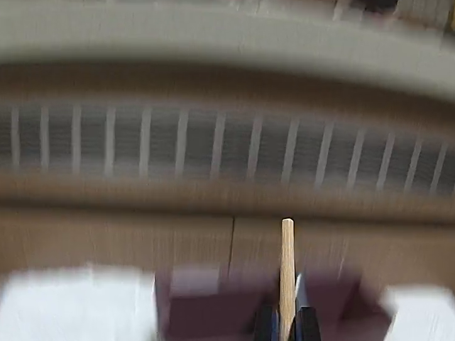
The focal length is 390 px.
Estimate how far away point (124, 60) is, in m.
0.338
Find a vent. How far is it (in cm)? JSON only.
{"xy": [158, 142], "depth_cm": 38.1}
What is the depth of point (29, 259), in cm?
41.1
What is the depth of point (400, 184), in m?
0.453
